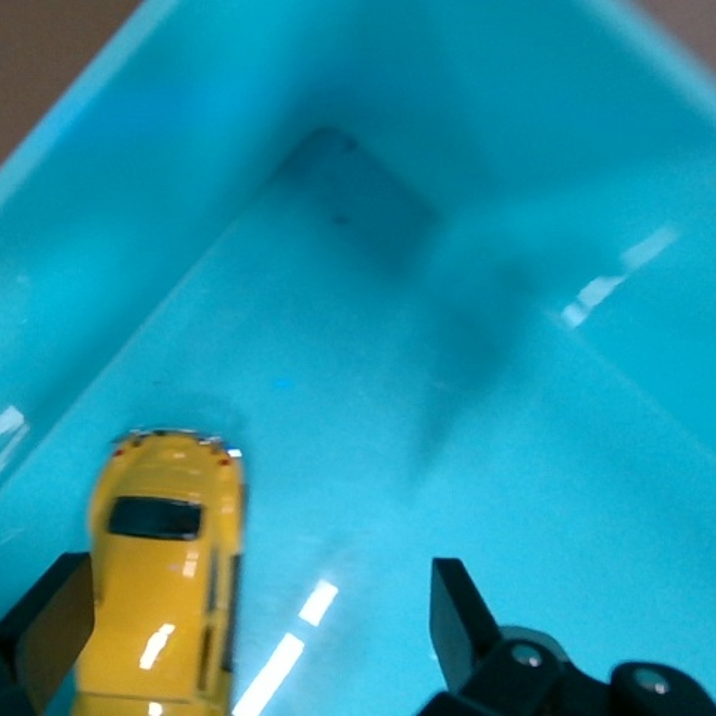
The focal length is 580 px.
Prompt: How much do I need to move up or down, in my own frame, to center the gripper on the yellow beetle car? Give it in centimetres. Format: JSON Count up as positive.
Response: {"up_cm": 1.8}

Prompt: How much do I need to move up or down, in my own frame, to center the gripper on the turquoise bin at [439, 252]? Give it in centimetres. Format: JSON Positive means up.
Response: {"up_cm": 9.2}

Prompt: If you want to line up with the yellow beetle car, is it a left or a right move? Format: JSON
Response: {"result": "left"}

Prompt: Distance the end effector must still advance to draw even with the turquoise bin? Give it in centimetres. Format: JSON
Response: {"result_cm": 3.9}

